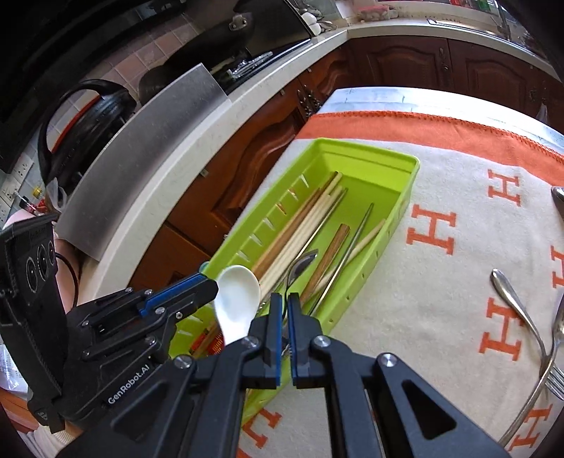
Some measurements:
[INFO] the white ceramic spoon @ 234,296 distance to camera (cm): 17.5
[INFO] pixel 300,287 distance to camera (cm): 18.7
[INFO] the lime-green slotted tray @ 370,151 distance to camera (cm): 17.9
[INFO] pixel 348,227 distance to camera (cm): 19.2
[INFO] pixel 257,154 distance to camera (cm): 37.6
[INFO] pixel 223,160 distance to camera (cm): 31.5
